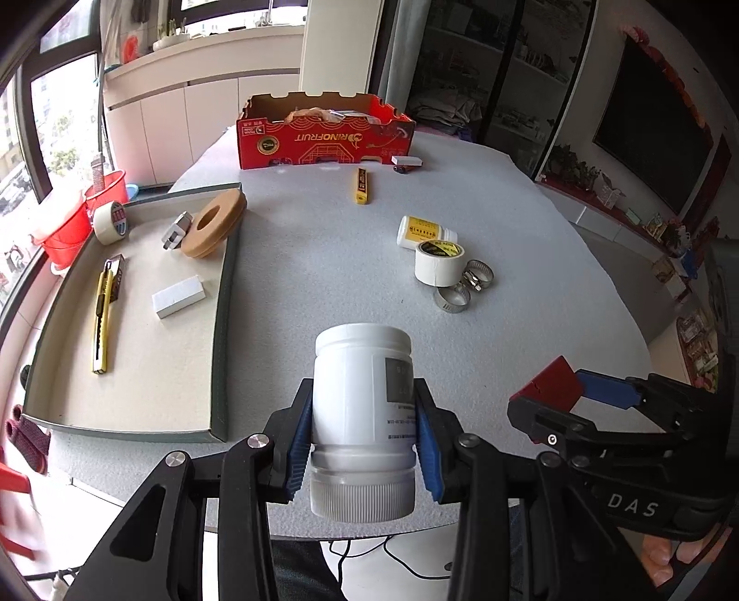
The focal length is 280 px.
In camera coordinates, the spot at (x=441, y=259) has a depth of 24.4 cm.
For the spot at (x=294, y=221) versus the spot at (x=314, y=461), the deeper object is the spot at (x=294, y=221).
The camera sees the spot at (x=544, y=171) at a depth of 138.3 cm.
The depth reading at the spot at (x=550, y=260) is 35.2 cm.
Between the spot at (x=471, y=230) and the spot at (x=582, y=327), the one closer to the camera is the spot at (x=582, y=327).
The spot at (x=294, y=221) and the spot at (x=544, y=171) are 184.5 cm apart.
